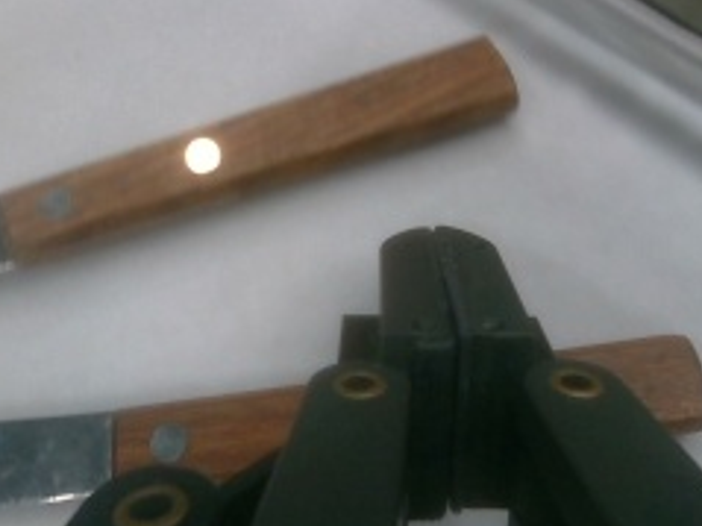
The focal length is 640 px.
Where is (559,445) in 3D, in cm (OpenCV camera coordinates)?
(2.0, 1.7, 6.0)

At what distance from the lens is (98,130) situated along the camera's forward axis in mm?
132

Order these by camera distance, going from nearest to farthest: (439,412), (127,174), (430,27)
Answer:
(439,412), (127,174), (430,27)

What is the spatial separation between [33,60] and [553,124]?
0.364ft

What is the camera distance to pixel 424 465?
77 millimetres

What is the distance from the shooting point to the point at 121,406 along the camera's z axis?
116 millimetres

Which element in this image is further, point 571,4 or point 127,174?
point 571,4

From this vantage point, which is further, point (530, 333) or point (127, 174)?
point (127, 174)

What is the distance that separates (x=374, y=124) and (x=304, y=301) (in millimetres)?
36

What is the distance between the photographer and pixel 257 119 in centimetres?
11.8

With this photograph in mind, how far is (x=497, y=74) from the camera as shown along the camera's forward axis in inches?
4.79

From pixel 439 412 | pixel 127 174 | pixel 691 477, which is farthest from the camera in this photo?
pixel 127 174

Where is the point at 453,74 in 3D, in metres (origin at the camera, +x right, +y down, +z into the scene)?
(0.020, -0.037, 0.122)

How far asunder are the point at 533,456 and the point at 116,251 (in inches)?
3.50

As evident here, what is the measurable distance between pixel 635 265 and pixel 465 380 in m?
0.06

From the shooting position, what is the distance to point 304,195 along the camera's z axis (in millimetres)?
126

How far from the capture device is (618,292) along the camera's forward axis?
0.12 m

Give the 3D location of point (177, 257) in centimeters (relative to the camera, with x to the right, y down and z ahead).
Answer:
(-3.3, -0.1, 12.4)

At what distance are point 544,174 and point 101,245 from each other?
0.289 ft

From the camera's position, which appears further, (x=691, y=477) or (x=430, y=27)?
(x=430, y=27)

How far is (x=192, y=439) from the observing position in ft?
0.29

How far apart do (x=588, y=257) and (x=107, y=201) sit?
89mm

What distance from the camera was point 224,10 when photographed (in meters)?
0.14
